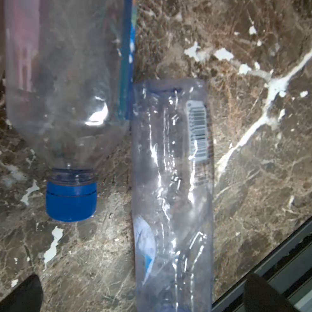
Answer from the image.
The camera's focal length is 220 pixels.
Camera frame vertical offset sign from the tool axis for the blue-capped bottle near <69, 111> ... up
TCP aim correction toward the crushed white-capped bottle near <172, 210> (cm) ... right: 1.9 / up: 0.9
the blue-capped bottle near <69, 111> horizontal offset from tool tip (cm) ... left: 3.2
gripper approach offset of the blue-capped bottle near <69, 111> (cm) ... 3.9
